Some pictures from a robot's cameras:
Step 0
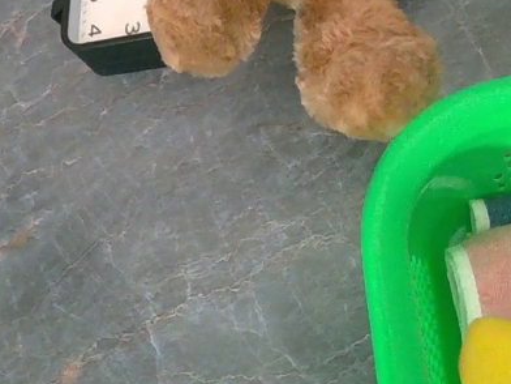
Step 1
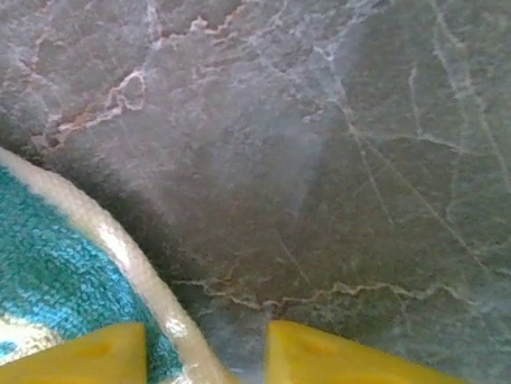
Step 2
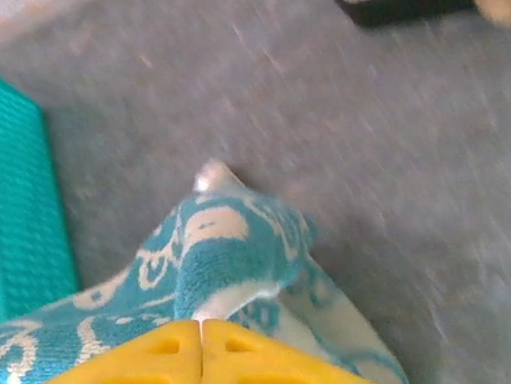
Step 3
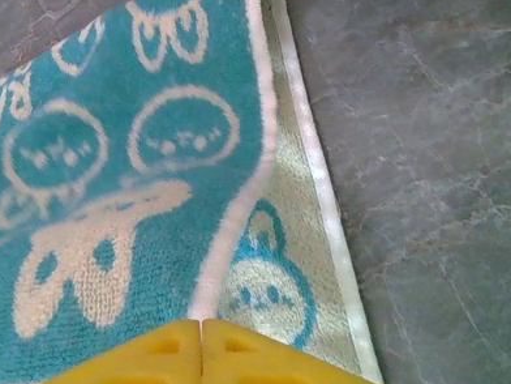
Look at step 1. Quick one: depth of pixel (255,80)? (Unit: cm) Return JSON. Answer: {"value_cm": 8.0}
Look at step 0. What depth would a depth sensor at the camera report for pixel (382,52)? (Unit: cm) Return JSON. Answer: {"value_cm": 22.6}
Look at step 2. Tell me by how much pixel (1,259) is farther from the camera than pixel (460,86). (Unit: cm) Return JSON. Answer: {"value_cm": 6.3}
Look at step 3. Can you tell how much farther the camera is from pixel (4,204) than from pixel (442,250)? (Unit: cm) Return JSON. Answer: {"value_cm": 5.9}
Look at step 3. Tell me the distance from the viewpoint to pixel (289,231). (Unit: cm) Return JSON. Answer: {"value_cm": 21.1}
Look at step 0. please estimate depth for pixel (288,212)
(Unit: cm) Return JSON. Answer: {"value_cm": 31.7}
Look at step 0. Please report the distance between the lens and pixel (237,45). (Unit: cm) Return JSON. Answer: {"value_cm": 24.4}
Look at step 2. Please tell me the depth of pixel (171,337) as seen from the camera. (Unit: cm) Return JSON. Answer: {"value_cm": 8.4}
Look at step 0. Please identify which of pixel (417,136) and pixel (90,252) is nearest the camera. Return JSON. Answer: {"value": "pixel (417,136)"}
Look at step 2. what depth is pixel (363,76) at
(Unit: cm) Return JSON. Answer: {"value_cm": 34.7}
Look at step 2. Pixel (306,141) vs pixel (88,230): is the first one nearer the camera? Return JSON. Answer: {"value": true}
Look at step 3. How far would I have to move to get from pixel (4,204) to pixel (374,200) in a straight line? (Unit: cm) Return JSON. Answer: {"value_cm": 18.5}
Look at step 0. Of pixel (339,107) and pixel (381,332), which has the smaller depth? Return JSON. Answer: {"value": "pixel (381,332)"}
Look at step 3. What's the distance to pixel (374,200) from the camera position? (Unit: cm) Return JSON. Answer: {"value_cm": 20.7}
